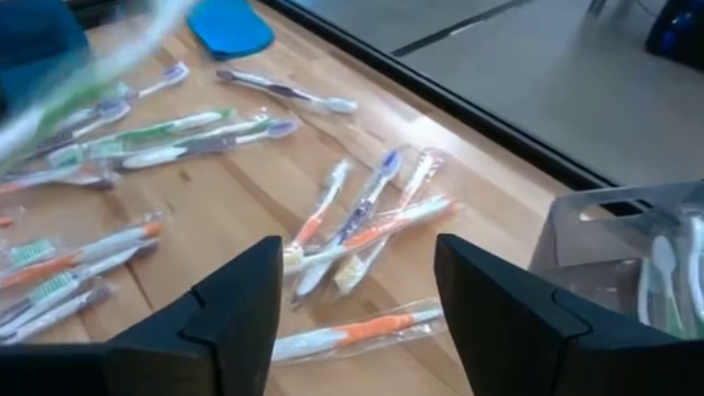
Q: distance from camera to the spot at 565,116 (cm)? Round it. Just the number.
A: 194
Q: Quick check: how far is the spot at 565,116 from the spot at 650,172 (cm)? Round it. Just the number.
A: 41
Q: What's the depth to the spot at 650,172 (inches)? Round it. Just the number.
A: 67
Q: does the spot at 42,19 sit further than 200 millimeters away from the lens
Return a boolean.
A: true
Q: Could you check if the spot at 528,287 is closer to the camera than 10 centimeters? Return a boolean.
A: true
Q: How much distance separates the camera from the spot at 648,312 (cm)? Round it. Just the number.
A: 31
